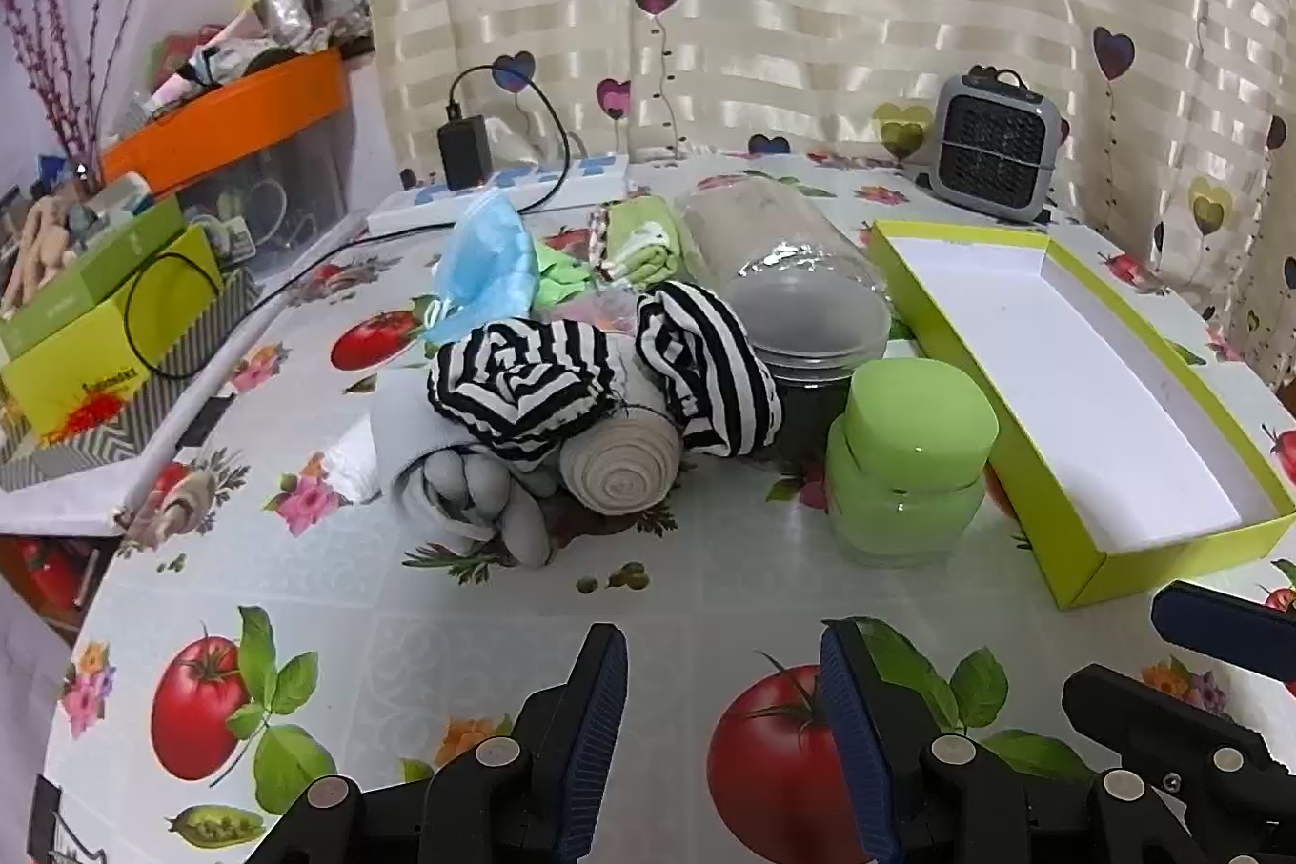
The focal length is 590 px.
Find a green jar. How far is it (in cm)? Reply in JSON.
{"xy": [912, 460], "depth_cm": 15.3}
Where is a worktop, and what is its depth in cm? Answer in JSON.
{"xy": [493, 632], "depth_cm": 17.1}
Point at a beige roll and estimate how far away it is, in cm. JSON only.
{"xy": [621, 465], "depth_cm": 17.3}
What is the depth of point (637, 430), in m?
0.174
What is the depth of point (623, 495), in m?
0.180
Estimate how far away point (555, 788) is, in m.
0.073
